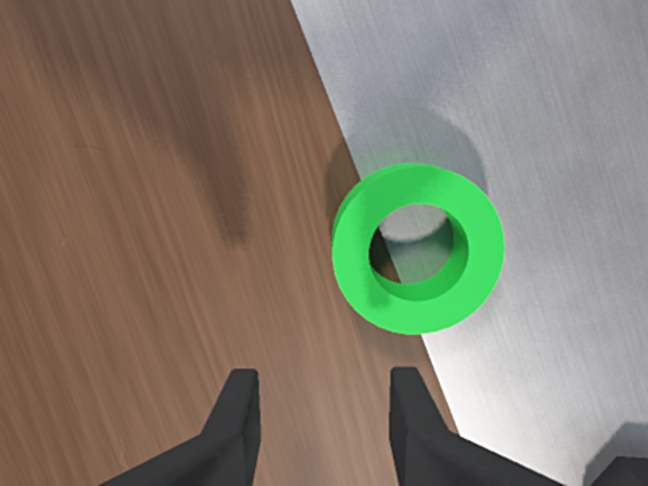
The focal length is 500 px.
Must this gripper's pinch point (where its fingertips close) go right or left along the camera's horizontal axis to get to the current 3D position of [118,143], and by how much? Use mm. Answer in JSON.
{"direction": "left", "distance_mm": 70}

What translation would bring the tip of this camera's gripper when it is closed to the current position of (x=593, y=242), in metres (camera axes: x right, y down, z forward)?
(0.096, -0.044, 0.043)

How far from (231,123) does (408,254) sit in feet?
0.249

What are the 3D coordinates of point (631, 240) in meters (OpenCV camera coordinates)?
(0.110, -0.001, 0.178)

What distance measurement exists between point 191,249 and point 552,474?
166mm

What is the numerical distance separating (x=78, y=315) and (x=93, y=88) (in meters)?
0.080

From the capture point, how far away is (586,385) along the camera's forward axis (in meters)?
0.190

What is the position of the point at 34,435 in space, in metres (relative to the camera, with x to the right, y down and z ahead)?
(-0.111, 0.074, 0.195)

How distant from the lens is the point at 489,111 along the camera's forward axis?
0.553 ft

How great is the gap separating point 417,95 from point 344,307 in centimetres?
7.8

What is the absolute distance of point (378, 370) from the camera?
0.624 ft

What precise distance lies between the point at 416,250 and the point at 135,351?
4.32 inches

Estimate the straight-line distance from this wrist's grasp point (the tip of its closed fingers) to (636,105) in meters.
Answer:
0.142

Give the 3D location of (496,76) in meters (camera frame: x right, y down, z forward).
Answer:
(0.057, -0.055, 0.166)

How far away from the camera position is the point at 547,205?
0.576 feet

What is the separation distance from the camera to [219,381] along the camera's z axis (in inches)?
7.51

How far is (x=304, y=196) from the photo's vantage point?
0.176 metres

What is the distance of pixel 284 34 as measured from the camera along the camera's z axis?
0.539 ft

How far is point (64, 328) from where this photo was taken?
7.32 inches

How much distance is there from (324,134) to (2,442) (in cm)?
17.0

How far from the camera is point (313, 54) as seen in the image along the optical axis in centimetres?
16.4
